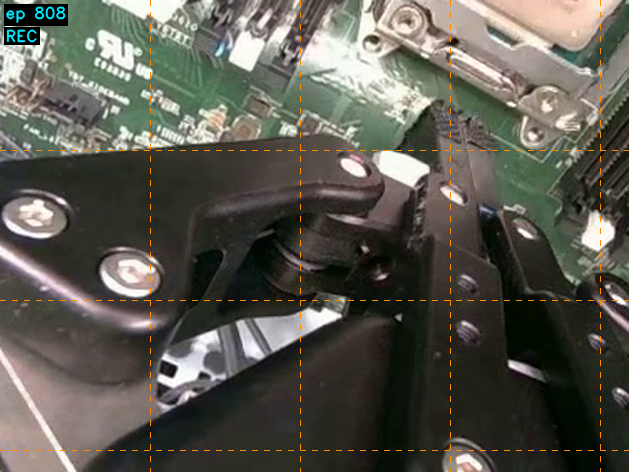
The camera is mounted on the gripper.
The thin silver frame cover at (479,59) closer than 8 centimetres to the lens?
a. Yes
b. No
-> b. No
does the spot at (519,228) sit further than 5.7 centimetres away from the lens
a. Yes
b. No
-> a. Yes
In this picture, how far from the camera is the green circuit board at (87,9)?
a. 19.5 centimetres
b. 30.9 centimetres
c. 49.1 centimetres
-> a. 19.5 centimetres
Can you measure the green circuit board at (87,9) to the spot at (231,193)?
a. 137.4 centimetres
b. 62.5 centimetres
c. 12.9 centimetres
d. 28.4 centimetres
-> c. 12.9 centimetres
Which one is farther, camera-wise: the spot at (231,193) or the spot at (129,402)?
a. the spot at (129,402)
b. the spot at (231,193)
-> b. the spot at (231,193)
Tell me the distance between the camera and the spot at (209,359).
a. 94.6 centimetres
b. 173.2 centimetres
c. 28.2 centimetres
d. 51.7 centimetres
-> c. 28.2 centimetres
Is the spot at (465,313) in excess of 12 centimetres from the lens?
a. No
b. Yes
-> a. No
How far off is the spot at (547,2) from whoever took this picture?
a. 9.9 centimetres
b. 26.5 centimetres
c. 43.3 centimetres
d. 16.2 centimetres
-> d. 16.2 centimetres
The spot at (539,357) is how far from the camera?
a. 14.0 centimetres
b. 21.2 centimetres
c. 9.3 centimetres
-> c. 9.3 centimetres
